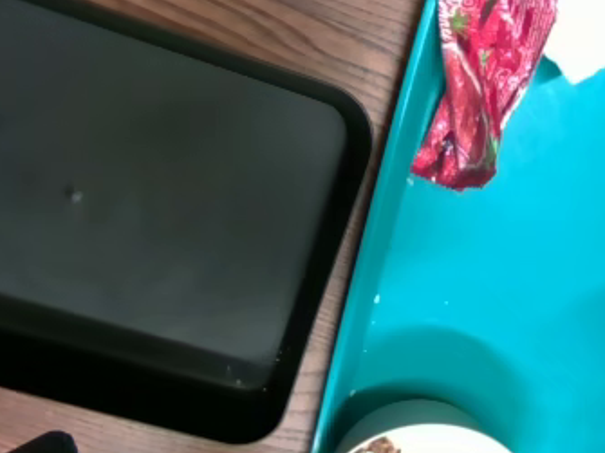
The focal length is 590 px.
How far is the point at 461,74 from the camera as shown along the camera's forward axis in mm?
266

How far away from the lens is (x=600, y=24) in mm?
253

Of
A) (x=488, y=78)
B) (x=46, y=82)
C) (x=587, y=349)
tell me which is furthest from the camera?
(x=587, y=349)

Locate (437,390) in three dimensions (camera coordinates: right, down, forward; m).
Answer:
(0.079, 0.096, 0.333)

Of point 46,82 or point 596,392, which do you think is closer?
point 46,82

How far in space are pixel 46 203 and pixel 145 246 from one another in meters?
0.05

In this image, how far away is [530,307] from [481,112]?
4.71 inches

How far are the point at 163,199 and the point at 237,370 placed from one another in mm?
104

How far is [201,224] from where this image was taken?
0.31 m

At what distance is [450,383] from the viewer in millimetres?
331

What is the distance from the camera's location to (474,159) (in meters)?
0.28

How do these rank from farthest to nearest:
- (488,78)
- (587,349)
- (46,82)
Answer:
(587,349), (46,82), (488,78)

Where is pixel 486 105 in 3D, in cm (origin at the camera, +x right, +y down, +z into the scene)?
(8.5, -5.6, 26.7)

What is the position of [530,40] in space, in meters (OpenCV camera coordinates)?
(0.102, -0.083, 0.256)

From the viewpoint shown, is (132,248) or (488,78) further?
(132,248)

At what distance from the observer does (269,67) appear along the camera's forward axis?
0.960ft

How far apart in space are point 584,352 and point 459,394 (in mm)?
77

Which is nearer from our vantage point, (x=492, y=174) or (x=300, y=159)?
(x=492, y=174)

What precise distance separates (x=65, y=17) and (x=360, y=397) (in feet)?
0.81

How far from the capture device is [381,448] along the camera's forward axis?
0.32 meters

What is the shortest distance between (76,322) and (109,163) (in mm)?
90

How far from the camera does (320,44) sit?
0.29m

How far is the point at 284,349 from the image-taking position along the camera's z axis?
33.0 cm
